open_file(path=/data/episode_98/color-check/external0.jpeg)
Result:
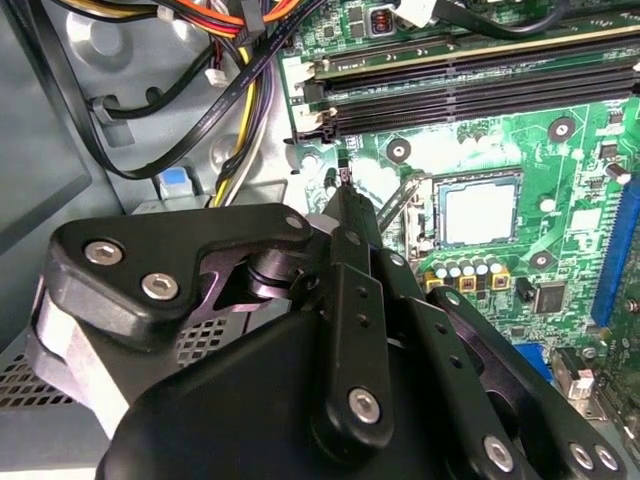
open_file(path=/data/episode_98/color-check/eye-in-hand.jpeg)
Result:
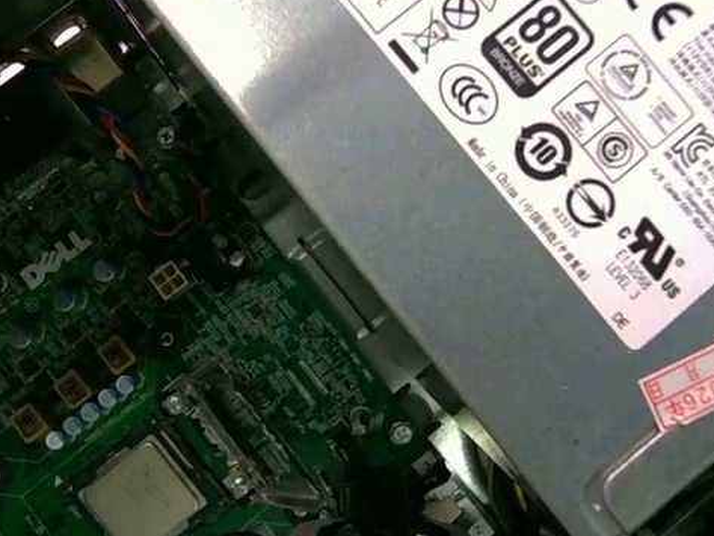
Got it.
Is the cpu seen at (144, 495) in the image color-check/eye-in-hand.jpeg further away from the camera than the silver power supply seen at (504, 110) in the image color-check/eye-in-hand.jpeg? Yes
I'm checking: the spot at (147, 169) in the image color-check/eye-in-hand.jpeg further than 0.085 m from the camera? Yes
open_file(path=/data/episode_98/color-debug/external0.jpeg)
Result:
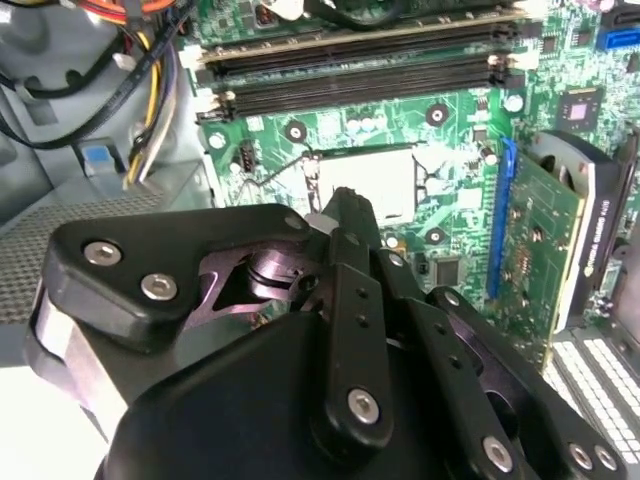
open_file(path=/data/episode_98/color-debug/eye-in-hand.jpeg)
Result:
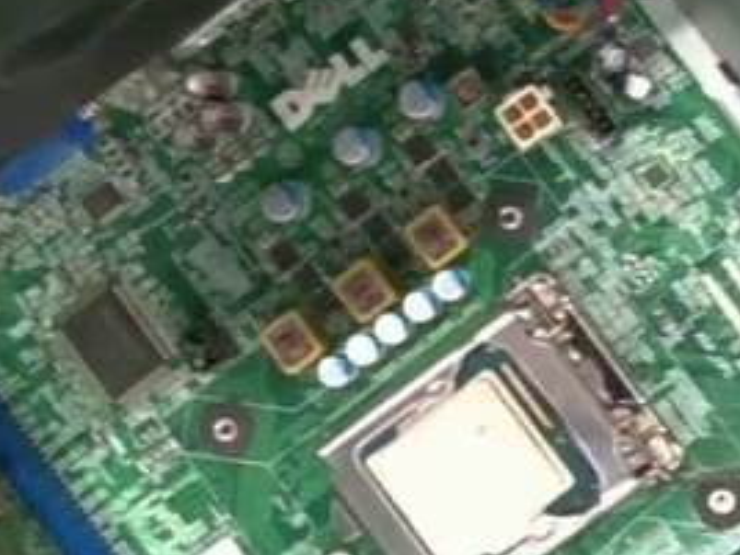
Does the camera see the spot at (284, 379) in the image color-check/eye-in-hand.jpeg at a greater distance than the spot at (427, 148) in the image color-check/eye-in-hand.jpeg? Yes
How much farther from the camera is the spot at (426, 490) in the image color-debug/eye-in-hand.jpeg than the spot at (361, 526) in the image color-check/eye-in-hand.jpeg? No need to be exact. 0.12 m
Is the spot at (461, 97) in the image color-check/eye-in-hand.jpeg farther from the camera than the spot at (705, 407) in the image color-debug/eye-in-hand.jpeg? No
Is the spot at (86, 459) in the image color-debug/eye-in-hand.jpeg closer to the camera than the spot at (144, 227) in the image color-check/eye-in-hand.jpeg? No
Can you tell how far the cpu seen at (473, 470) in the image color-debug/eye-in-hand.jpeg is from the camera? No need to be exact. ~0.23 m
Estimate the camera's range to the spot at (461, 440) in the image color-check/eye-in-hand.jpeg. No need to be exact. ~0.22 m
